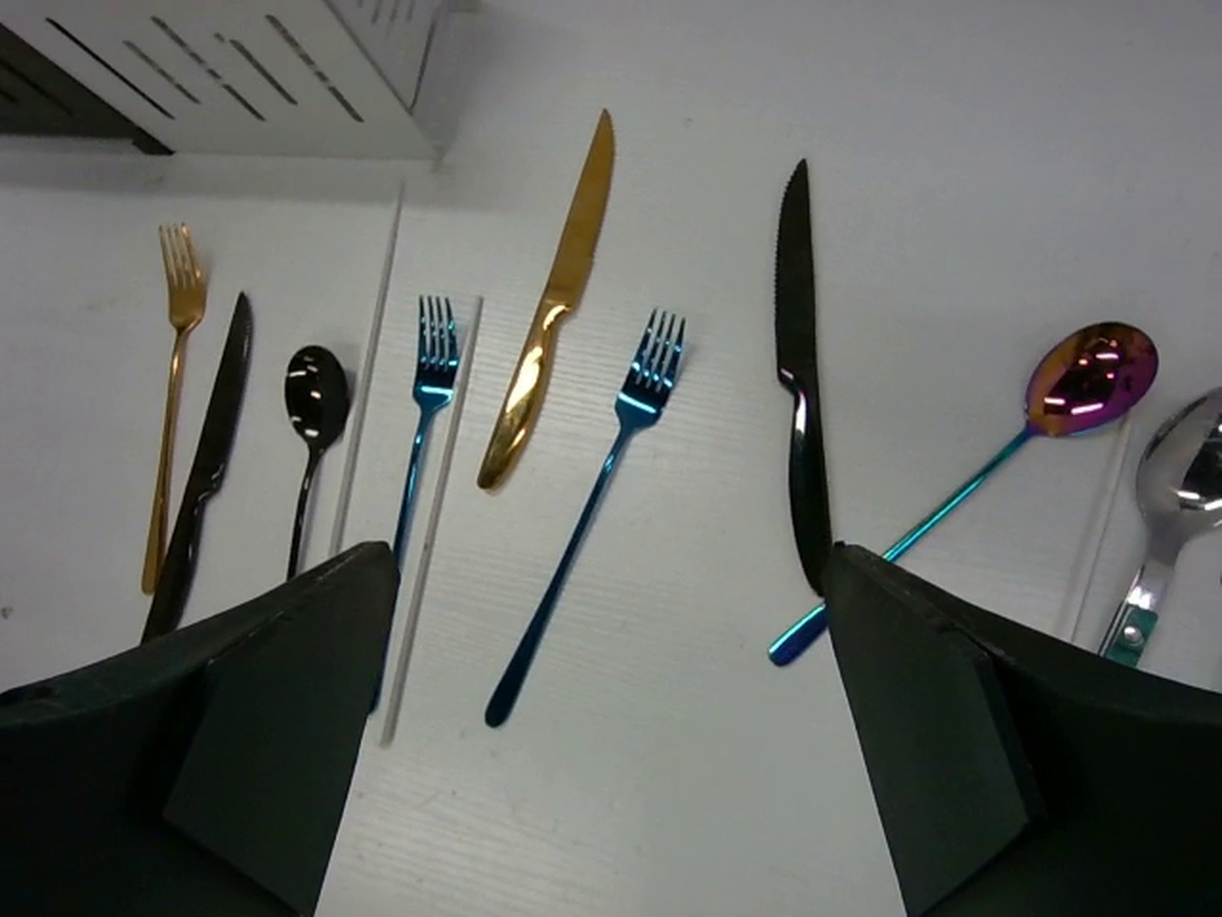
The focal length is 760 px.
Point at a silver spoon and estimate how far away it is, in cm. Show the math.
Location: (1173, 480)
Edge pixels: (1151, 635), (1199, 397)
Apparent size = √((1199 - 1151)² + (635 - 397)²) = 243 px
Real size ≈ 9.8 cm
Distance from the camera = focal length · real size / apparent size = 760 · 9.8 / 243 = 30.7 cm
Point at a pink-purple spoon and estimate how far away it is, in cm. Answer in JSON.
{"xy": [1089, 377], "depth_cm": 30.9}
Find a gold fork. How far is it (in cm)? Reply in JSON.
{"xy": [168, 400], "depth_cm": 42.9}
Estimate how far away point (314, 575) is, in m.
0.122
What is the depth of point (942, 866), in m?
0.096
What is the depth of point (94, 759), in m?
0.065
